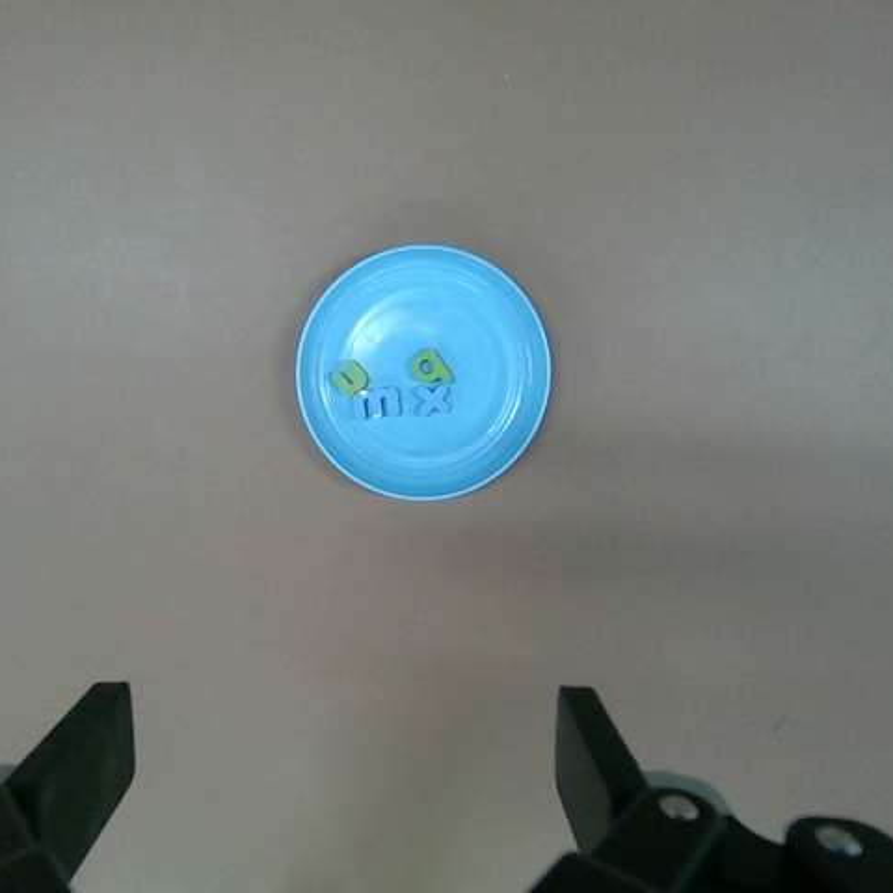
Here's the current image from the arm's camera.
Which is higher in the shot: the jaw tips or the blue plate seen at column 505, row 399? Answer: The blue plate seen at column 505, row 399
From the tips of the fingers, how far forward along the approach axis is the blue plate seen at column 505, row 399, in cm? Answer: 42.6 cm
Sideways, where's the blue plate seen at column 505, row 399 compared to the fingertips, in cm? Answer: Right by 10.3 cm
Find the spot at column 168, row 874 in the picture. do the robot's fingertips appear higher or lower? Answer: Higher
